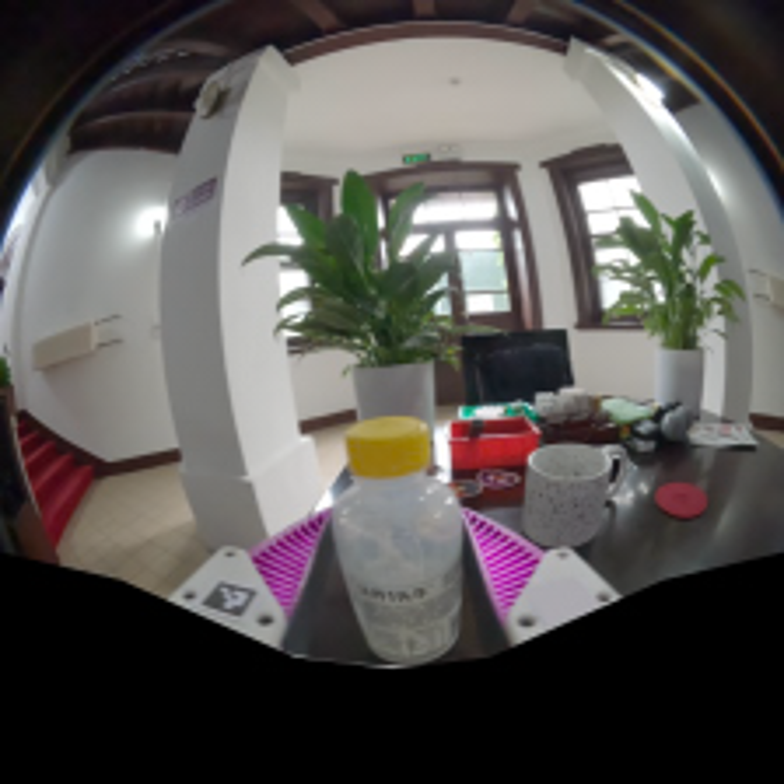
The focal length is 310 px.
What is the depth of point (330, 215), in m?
3.13
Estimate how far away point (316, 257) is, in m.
0.49
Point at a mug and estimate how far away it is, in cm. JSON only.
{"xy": [568, 484], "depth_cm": 22.1}
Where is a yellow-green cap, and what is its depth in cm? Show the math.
Position in the image: (386, 446)
Edge pixels: (348, 448), (428, 448)
Apparent size = 428 - 348 = 80 px
Real size: about 3.5 cm
Depth = focal length * real size / apparent size = 310 * 3.5 / 80 = 13.6 cm
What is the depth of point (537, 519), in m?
0.25
